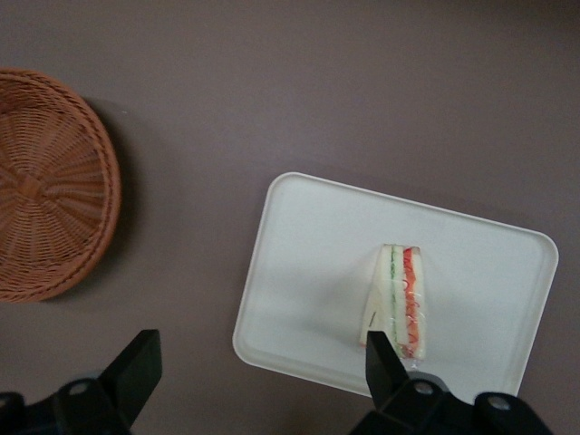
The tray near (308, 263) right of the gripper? Yes
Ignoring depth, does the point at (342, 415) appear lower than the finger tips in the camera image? Yes
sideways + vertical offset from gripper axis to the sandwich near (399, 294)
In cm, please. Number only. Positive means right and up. [14, -8]
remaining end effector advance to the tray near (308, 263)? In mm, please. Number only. 294
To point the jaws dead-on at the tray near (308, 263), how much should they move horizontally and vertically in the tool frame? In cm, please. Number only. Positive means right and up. [3, -5]
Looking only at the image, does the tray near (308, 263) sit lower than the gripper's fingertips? No
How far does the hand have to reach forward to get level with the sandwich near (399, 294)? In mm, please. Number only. 250
